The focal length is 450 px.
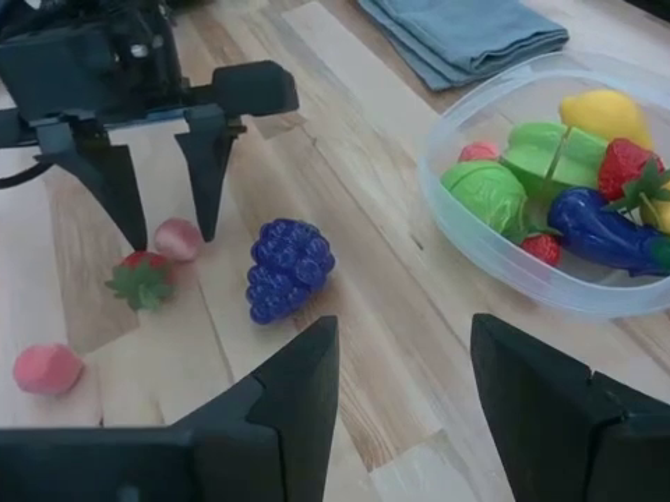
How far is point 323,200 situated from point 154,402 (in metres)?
0.17

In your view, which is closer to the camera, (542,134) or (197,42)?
(542,134)

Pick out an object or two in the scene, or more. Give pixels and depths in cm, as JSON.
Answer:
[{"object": "grapes", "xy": [289, 268], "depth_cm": 25.4}]

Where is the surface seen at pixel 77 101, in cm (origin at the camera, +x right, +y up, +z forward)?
(-12.7, 7.4, 23.1)

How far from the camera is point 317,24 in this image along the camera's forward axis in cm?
47.4

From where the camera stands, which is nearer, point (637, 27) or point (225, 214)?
point (225, 214)

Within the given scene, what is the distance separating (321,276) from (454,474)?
0.12 meters

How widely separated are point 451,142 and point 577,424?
0.855 ft

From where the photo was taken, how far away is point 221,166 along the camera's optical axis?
0.30 meters

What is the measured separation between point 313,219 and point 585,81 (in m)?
0.21

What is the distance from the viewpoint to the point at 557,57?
37.6 centimetres

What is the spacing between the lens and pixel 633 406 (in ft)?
0.19

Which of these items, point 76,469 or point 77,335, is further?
point 77,335

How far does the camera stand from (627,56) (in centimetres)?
36.2

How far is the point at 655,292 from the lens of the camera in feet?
0.65

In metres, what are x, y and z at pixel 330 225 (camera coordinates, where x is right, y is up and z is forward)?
(-0.003, 0.018, 0.317)

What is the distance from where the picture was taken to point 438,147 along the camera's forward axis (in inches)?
11.32

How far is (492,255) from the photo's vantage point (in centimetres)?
22.6
